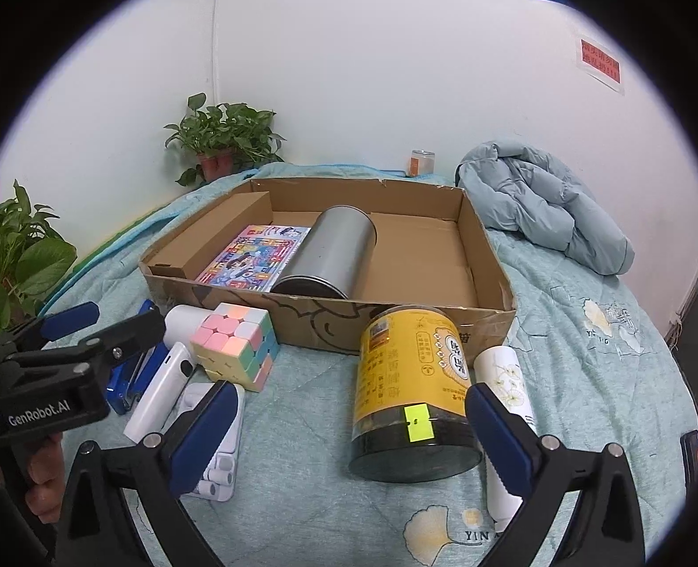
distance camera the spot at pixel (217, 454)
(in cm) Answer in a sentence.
I'd estimate 15.7 centimeters.
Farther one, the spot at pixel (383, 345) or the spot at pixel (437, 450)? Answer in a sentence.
The spot at pixel (383, 345) is the farther one.
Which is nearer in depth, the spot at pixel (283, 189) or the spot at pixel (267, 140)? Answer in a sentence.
It looks like the spot at pixel (283, 189) is nearer.
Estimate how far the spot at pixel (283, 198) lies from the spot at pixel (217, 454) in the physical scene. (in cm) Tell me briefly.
About 48.9 centimeters.
